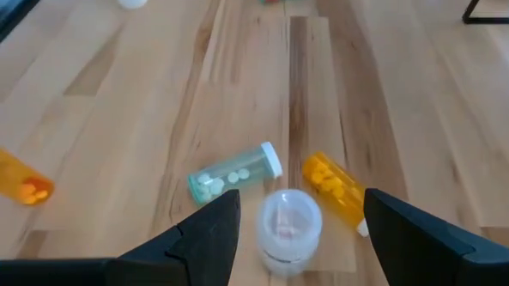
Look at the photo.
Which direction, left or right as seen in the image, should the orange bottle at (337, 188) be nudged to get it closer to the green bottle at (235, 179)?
left

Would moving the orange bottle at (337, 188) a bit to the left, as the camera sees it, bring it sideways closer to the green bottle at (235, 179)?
yes

